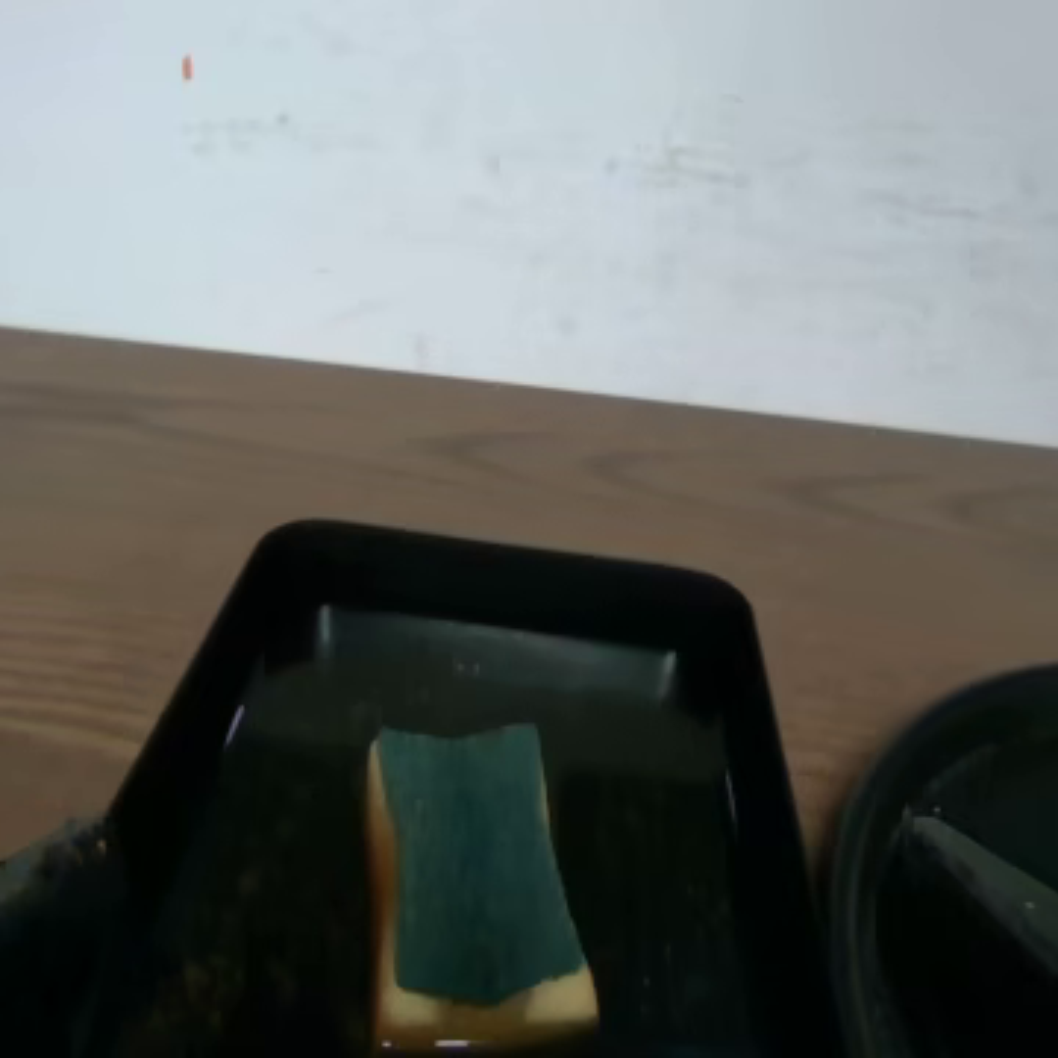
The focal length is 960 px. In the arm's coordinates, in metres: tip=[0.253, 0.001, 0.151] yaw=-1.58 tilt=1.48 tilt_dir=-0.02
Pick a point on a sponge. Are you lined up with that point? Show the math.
Sponge: at (483, 974)
Spot straight below the gripper: below the image
Gap right in the image: about 0.011 m
Gap up in the image: about 0.076 m
Image right, in the arm's axes = (cos(yaw), sin(yaw)) = (cos(-1.58), sin(-1.58)) = (-0.009, -1.000)
Image up, in the arm's axes = (-sin(yaw), cos(yaw)) = (1.000, -0.009)
Move = gap right * image right + gap up * image up = 0.011 * (-0.009, -1.000) + 0.076 * (1.000, -0.009) = (0.076, -0.012) m
New position = tip + move = (0.253, 0.001) + (0.076, -0.012) = (0.329, -0.011) m
Length of the move = sqrt(0.076^2 + (-0.012)^2) = 0.077 m
Lined up (within 0.02 m)? 0.077 >= 0.02, so no
